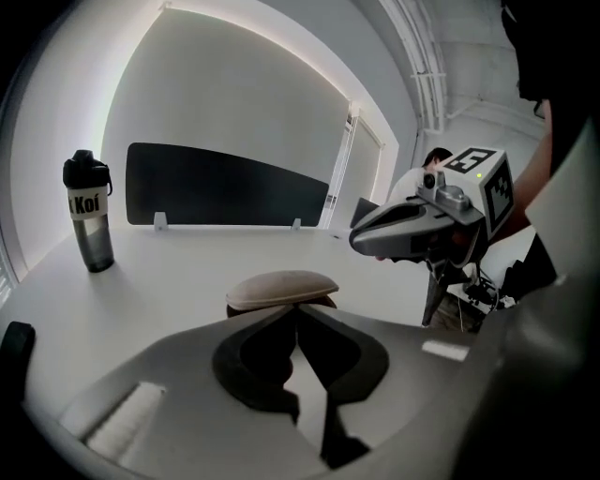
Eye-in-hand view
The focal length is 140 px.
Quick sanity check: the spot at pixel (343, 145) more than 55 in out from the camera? No
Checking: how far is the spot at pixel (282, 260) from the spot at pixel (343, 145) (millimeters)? 1143 mm
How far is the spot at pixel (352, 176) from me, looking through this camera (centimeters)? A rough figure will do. 125 cm
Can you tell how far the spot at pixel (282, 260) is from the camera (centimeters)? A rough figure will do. 37 cm
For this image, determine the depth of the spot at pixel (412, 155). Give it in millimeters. 2023 mm
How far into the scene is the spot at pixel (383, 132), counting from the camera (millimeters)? 1181 mm
